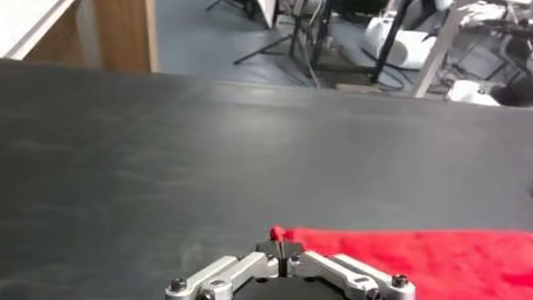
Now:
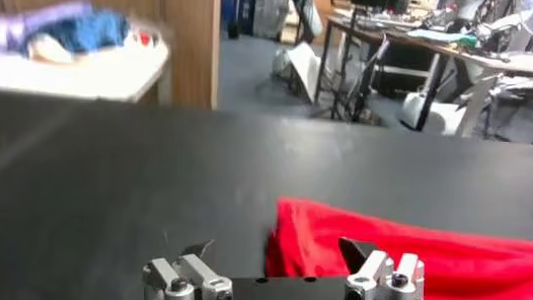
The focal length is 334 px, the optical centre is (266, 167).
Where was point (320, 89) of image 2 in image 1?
[279, 12]
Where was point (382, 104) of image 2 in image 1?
[343, 29]
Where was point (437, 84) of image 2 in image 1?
[403, 11]
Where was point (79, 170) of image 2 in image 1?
out of view
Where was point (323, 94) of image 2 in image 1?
[282, 18]
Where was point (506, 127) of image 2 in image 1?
[463, 55]
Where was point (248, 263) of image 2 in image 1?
out of view
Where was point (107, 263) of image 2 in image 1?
out of view
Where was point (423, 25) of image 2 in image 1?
out of view
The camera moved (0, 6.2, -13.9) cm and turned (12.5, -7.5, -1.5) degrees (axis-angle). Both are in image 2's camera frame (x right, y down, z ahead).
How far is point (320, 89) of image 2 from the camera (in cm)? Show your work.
Match in image 1: (279, 12)
Lens distortion: small
Without the rotation = (279, 12) rotated by (-12.5, 7.5, 1.5) degrees = (324, 93)
Shift in x = 324 - 320 = 4 px, too small to triangulate
Estimated depth ≈ 327.8 cm
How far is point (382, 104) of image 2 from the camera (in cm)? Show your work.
Match in image 1: (343, 29)
Lens distortion: small
Without the rotation = (343, 29) rotated by (-12.5, 7.5, 1.5) degrees = (387, 107)
Shift in x = 387 - 382 = 5 px, too small to triangulate
Estimated depth ≈ 337.6 cm
